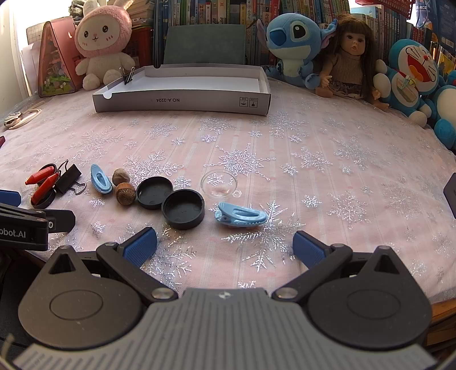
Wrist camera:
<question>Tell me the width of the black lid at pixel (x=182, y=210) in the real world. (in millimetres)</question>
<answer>34 millimetres</answer>
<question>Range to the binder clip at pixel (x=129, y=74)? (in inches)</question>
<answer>15.4 inches</answer>
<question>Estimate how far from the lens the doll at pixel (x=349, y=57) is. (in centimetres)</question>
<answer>38.5 centimetres</answer>
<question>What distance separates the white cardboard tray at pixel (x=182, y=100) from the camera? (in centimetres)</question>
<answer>29.6 centimetres</answer>
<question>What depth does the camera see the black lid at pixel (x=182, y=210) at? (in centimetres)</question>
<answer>16.6 centimetres</answer>
